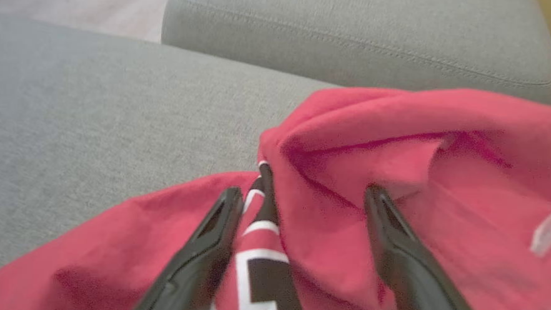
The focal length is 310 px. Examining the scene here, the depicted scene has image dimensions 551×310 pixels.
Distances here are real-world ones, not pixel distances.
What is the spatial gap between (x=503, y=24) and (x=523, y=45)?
0.149 ft

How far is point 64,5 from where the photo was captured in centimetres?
101.1

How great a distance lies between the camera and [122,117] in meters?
0.216

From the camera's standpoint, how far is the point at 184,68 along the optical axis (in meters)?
0.257

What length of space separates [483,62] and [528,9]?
0.204m

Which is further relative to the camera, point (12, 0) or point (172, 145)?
point (12, 0)

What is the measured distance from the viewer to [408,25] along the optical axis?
13.94 inches

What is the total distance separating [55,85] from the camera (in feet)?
0.777

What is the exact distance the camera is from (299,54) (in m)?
0.380

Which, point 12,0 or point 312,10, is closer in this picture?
point 312,10

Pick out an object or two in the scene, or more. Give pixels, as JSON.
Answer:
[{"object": "red garment", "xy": [460, 138]}]

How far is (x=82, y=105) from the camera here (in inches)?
8.80

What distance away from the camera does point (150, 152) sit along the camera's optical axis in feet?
0.644

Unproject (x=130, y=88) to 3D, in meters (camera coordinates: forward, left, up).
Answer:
(0.236, 0.107, 0.049)

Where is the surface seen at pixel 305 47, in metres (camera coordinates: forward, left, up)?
(0.372, -0.038, 0.131)

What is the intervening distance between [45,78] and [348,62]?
29.4 centimetres

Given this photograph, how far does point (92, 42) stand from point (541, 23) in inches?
22.69

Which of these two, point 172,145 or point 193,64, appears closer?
point 172,145
